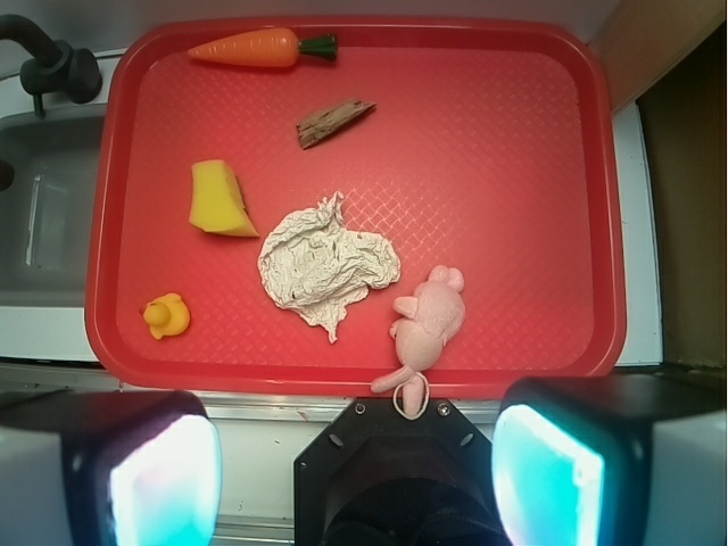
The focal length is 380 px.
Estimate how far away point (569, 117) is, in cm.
30.3
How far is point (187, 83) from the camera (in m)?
0.32
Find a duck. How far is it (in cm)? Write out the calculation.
Pixel: (165, 313)
Opposite edges: (149, 325), (187, 306)
Size in pixels = √((187 - 149)² + (325 - 306)²) = 42 px
True size ≈ 3.1 cm
Depth = focal length · true size / size in pixels = 380 · 3.1 / 42 = 28.0 cm
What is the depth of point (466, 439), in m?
0.27
